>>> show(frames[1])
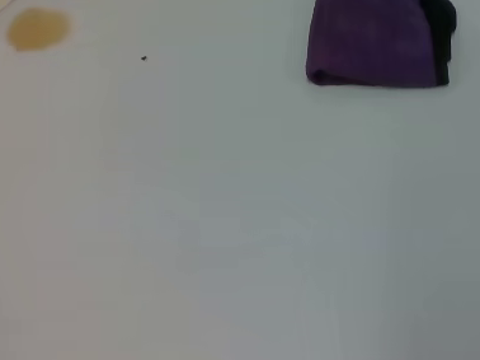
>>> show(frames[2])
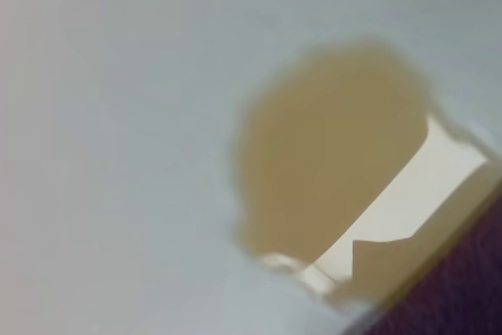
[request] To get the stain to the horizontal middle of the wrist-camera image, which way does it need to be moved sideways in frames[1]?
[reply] right
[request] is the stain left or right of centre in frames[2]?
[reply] right
